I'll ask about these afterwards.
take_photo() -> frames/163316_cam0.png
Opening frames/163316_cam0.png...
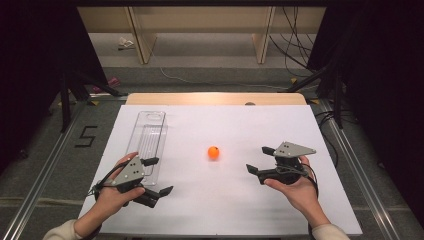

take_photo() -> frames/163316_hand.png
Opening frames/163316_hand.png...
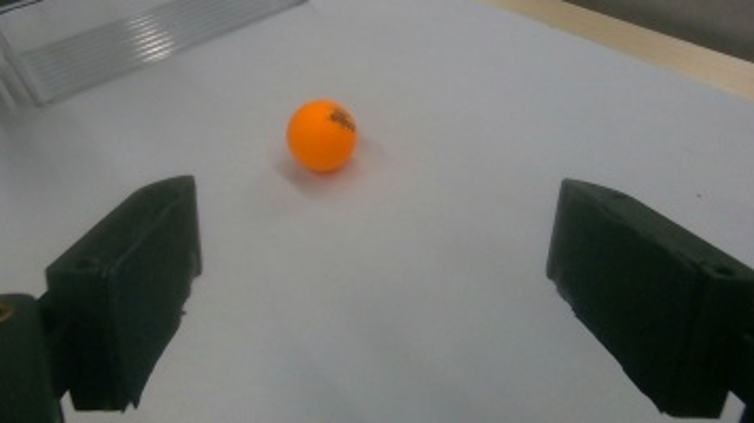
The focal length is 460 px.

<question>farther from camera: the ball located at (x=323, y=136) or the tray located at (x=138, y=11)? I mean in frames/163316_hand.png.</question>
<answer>the tray</answer>
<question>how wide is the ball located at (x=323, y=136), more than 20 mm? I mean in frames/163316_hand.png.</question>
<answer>yes</answer>
